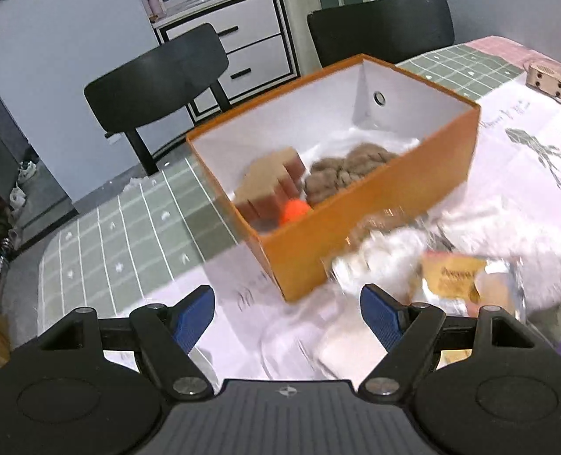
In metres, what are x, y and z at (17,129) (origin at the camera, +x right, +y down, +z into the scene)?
(-2.836, -1.008, 2.549)

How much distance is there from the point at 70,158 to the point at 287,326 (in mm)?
1862

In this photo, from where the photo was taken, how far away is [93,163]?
5.636 feet

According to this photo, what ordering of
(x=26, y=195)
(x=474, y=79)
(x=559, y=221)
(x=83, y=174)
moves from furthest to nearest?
(x=26, y=195), (x=83, y=174), (x=474, y=79), (x=559, y=221)

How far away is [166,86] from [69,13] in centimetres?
104.4

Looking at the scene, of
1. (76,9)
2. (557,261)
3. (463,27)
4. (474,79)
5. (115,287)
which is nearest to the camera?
(557,261)

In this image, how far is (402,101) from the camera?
43.1 cm

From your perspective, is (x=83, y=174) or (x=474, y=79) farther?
(x=83, y=174)

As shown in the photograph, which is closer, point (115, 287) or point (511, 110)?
point (115, 287)

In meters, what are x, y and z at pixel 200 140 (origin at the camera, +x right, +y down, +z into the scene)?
(-0.103, -0.111, 0.401)

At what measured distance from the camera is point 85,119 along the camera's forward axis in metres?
1.530

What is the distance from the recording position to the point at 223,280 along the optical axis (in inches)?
15.01

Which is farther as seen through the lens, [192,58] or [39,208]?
[39,208]

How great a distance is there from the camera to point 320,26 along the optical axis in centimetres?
64.1

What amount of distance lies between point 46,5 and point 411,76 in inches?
68.02

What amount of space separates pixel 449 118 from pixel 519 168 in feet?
0.472

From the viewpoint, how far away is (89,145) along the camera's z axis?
164.0 cm

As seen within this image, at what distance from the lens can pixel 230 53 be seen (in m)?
1.771

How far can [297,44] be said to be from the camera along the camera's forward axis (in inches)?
72.37

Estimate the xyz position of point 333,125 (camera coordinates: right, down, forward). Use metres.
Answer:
(0.084, -0.162, 0.496)

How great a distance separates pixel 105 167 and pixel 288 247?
1897 mm

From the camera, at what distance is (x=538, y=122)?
0.427 metres

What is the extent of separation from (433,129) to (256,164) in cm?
25.1
